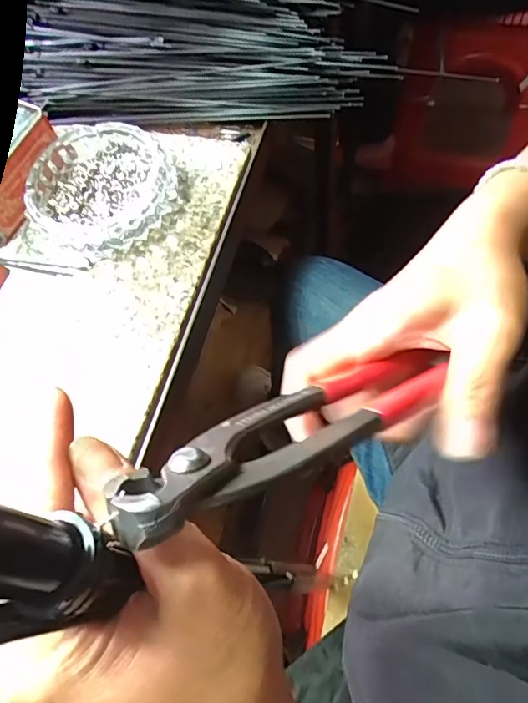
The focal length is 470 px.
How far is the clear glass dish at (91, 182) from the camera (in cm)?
39.6
